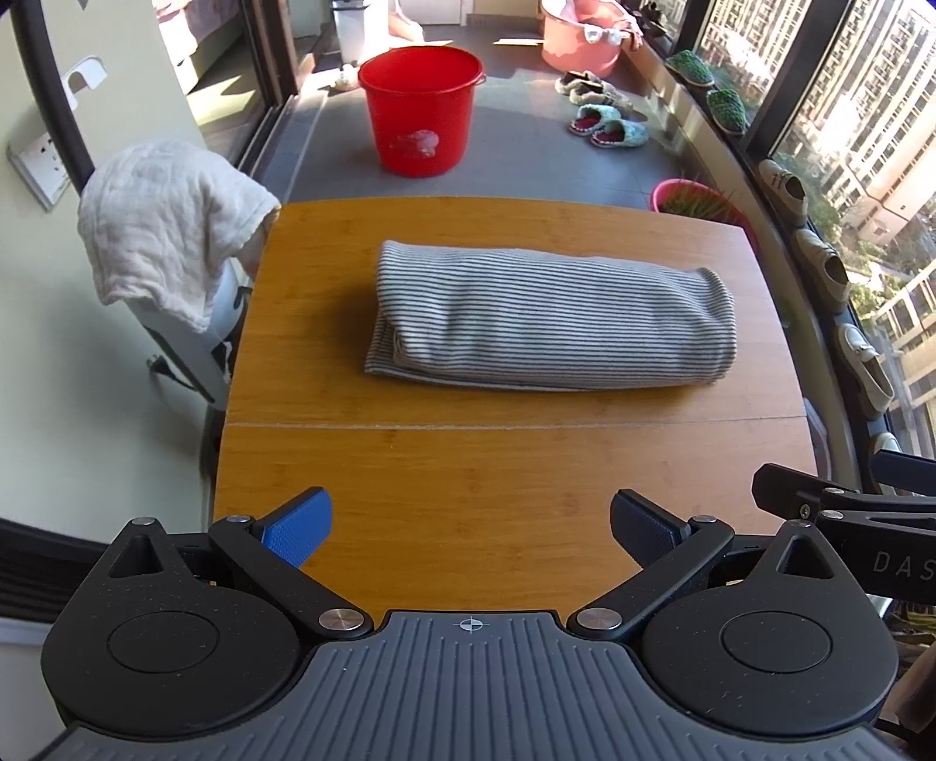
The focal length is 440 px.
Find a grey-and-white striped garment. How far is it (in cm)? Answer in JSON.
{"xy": [547, 319], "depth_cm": 34.2}
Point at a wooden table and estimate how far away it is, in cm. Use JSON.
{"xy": [468, 486], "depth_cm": 34.3}
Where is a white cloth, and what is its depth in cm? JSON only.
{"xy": [157, 229], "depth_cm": 27.5}
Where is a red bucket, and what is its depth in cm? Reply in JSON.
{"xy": [422, 108], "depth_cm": 93.9}
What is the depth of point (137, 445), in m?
0.548
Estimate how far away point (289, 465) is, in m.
0.338
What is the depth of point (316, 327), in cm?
38.9
